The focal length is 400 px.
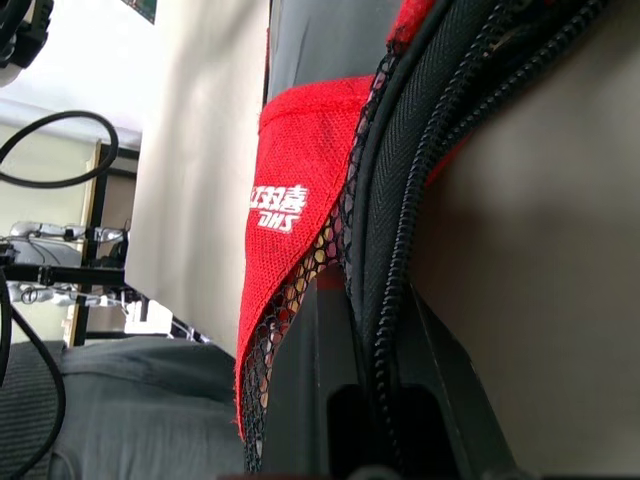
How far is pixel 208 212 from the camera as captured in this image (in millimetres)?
313

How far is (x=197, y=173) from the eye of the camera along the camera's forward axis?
13.52 inches

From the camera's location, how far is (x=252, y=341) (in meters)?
0.123

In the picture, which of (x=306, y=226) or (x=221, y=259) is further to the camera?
(x=221, y=259)

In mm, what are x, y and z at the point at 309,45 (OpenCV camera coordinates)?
(-2, -77, 155)

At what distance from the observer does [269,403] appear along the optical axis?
6.4 centimetres

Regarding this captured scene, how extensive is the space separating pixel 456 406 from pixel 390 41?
0.227 ft

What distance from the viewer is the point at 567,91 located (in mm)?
83

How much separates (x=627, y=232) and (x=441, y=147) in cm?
3.8

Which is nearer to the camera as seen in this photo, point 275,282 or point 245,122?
point 275,282

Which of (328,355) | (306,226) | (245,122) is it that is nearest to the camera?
(328,355)

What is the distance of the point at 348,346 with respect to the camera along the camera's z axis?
0.064 metres

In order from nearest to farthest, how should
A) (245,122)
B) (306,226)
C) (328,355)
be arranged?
(328,355) → (306,226) → (245,122)

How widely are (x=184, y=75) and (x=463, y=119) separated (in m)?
0.384

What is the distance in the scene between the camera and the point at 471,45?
7.0 centimetres

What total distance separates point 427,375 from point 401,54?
0.059 metres

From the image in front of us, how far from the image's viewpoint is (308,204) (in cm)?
11.5

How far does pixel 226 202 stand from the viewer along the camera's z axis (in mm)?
285

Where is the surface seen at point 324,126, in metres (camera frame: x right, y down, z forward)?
(0.003, -0.036, 0.125)

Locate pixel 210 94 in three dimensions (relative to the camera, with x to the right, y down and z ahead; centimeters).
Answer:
(-8.7, -12.1, 32.6)

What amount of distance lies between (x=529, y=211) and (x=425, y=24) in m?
0.045

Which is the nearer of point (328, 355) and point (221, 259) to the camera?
point (328, 355)
